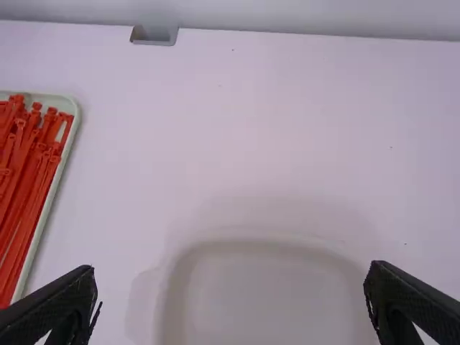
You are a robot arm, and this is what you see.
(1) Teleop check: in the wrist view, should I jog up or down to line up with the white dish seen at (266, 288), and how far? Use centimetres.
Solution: The white dish is 14.4 centimetres down.
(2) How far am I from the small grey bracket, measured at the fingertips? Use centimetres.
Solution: 39.8 centimetres, roughly.
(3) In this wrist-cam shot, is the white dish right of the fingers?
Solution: yep
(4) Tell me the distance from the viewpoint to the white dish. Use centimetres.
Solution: The camera is 27.2 centimetres from the white dish.
